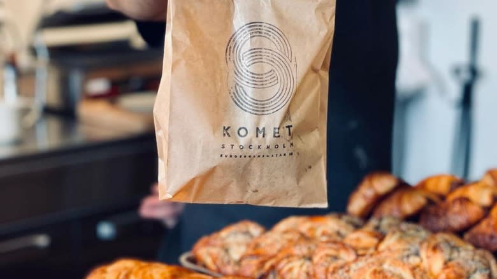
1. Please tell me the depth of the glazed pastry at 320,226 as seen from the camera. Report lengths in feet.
4.1 ft
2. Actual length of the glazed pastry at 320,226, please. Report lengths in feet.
0.3 ft
